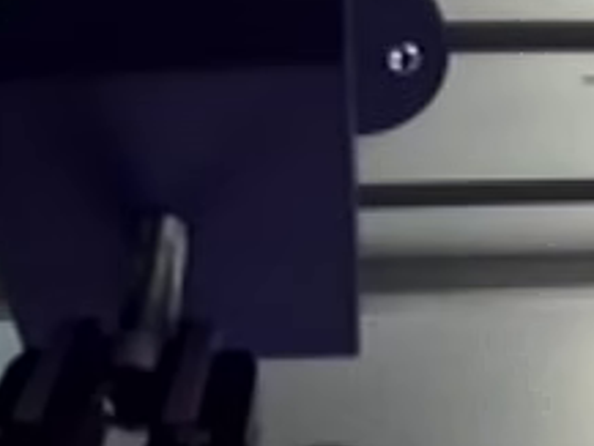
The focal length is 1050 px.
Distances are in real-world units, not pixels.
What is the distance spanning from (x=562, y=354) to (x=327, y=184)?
0.149 metres

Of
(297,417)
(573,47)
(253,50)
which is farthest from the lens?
(297,417)

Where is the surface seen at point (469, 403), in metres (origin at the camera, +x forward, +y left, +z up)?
(0.330, -0.055, -0.058)

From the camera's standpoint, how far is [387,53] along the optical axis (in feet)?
0.798

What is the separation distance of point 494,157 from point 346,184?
0.093m

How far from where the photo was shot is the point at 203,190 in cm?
19.7

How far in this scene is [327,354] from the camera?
8.78 inches

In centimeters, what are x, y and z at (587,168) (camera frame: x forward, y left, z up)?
(27.7, -7.8, 1.5)

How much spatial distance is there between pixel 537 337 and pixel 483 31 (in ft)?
0.331

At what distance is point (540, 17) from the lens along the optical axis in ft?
0.813

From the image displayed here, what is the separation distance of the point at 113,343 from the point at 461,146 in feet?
0.432

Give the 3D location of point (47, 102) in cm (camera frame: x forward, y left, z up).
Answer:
(18.6, 4.5, 2.2)

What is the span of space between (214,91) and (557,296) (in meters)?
0.153

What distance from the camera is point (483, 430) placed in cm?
33.9

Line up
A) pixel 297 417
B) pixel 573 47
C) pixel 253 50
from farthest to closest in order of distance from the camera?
pixel 297 417 > pixel 573 47 > pixel 253 50

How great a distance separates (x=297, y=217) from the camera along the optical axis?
0.199m

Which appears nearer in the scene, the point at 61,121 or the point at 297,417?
the point at 61,121

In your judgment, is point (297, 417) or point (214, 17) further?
point (297, 417)

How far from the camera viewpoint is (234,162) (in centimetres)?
19.3

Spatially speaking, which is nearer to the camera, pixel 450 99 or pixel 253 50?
pixel 253 50

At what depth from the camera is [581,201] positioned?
0.287 metres

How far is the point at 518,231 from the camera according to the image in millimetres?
294

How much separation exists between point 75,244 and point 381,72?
8.5 cm
